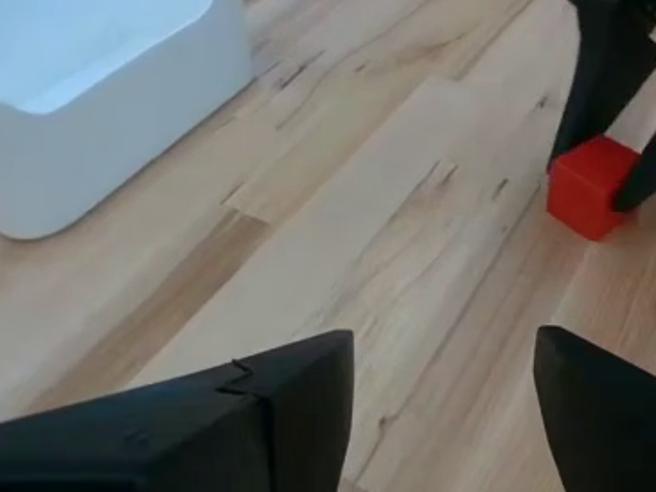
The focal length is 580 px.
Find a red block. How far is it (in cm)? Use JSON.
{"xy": [592, 167], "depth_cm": 24.6}
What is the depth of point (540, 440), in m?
0.198
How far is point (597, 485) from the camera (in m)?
0.080
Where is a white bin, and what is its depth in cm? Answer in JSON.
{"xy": [20, 78], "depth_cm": 36.9}
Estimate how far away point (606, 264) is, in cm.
24.7
